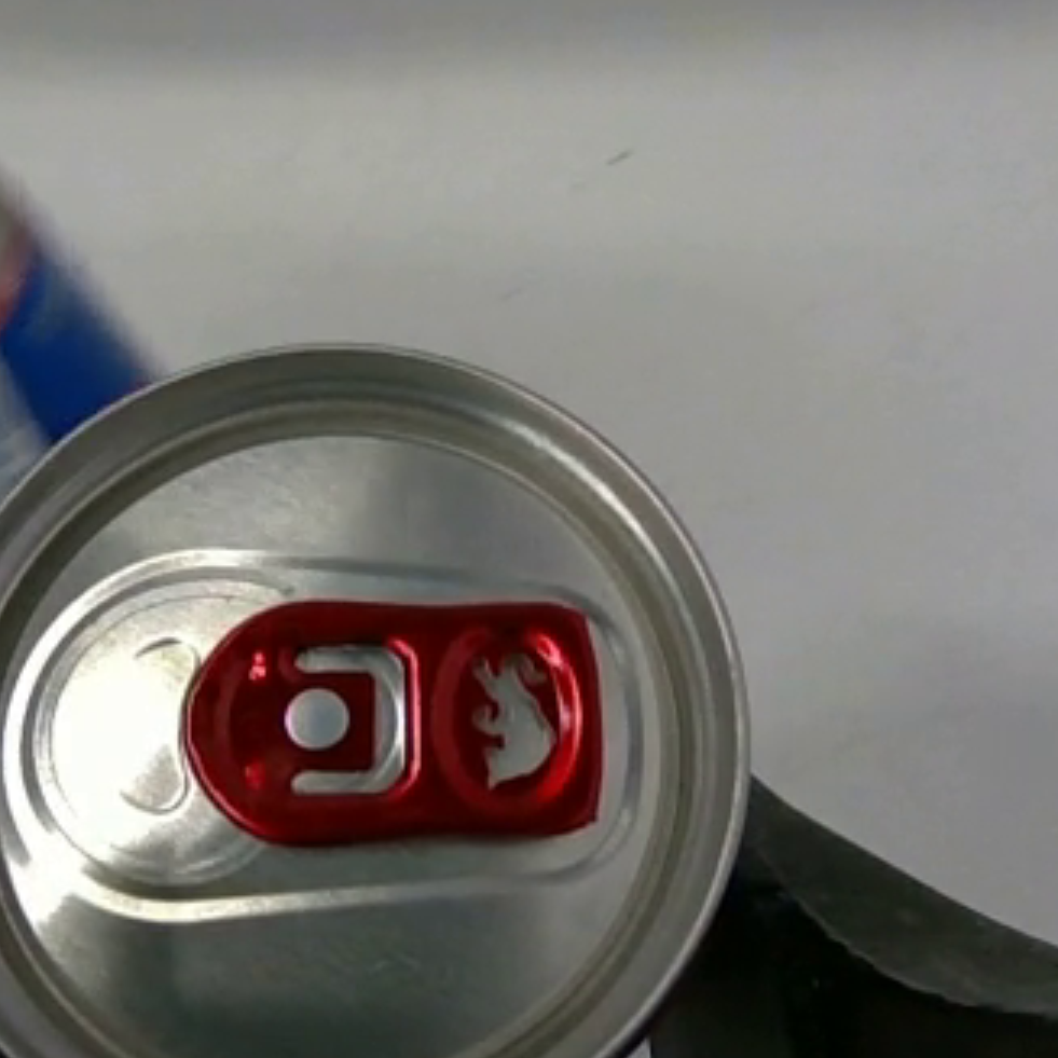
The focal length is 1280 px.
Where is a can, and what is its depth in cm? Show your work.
Location: (318, 755)
Opposite edges: (33, 473), (617, 1057)
Apparent size = √((617 − 33)² + (1057 − 473)²) = 826 px
Actual size ≈ 4.9 cm
Depth = focal length × actual size / apparent size = 1280 × 4.9 / 826 = 7.6 cm
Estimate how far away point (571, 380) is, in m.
0.310
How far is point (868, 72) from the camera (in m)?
0.323
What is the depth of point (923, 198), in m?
0.306
